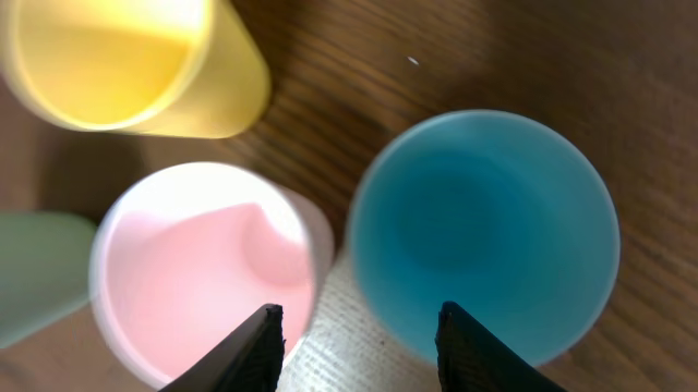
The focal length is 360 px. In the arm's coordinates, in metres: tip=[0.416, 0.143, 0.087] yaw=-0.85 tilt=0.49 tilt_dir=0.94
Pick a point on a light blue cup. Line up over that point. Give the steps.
Light blue cup: at (483, 221)
Where the gripper would land: (370, 263)
Gap right in the image ≈ 0.057 m
Gap up in the image ≈ 0.024 m
Image right, in the arm's axes = (cos(yaw), sin(yaw)) = (cos(-0.85), sin(-0.85)) = (0.660, -0.751)
Image up, in the arm's axes = (-sin(yaw), cos(yaw)) = (0.751, 0.660)
Move = gap right * image right + gap up * image up = 0.057 * (0.660, -0.751) + 0.024 * (0.751, 0.660) = (0.056, -0.027) m
Goal = tip + move = (0.416, 0.143) + (0.056, -0.027) = (0.472, 0.116) m
Distance to move = sqrt(0.056^2 + (-0.027)^2) = 0.062 m
Already lined up (within 0.02 m)? 0.062 >= 0.02, so no
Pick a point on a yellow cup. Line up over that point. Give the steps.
Yellow cup: at (144, 66)
Where the gripper would land: (370, 263)
Gap right in the image ≈ -0.105 m
Gap up in the image ≈ 0.095 m
Image right, in the arm's axes = (cos(yaw), sin(yaw)) = (cos(-0.85), sin(-0.85)) = (0.660, -0.751)
Image up, in the arm's axes = (-sin(yaw), cos(yaw)) = (0.751, 0.660)
Move = gap right * image right + gap up * image up = -0.105 * (0.660, -0.751) + 0.095 * (0.751, 0.660) = (0.002, 0.142) m
Goal = tip + move = (0.416, 0.143) + (0.002, 0.142) = (0.418, 0.285) m
Distance to move = sqrt(0.002^2 + 0.142^2) = 0.142 m
Already lined up (within 0.02 m)? 0.142 >= 0.02, so no
